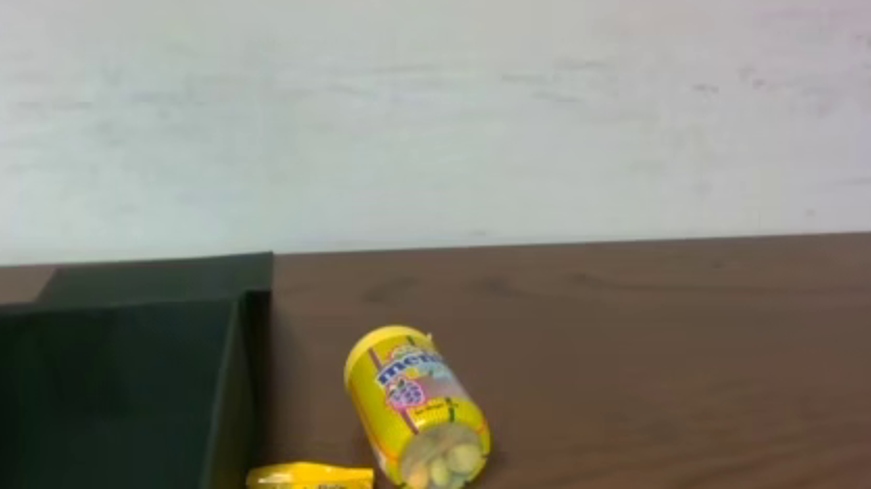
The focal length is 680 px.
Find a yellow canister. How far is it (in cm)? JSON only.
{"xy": [428, 433], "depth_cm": 31.3}
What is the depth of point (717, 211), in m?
0.587
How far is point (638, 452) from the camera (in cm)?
36.3
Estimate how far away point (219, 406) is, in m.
0.282
